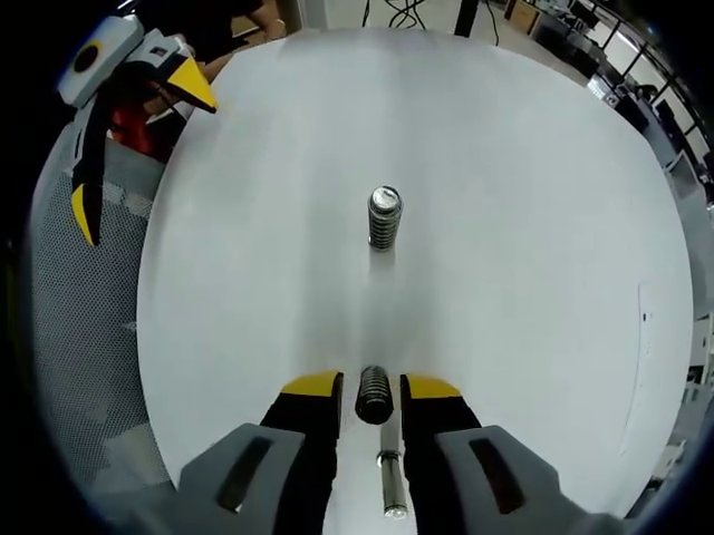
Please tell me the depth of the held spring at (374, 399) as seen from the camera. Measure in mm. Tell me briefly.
Somewhere near 88 millimetres.
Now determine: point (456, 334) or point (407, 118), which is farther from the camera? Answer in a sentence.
Point (407, 118) is the farther one.
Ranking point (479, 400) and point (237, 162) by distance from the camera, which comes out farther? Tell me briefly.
Probably point (237, 162).
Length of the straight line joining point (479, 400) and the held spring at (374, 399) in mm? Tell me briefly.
Around 92 millimetres.
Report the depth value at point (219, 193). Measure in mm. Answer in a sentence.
The camera is 166 millimetres from point (219, 193).
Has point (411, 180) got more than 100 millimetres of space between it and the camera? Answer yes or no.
yes
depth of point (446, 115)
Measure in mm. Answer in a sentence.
Point (446, 115) sits about 178 millimetres away.
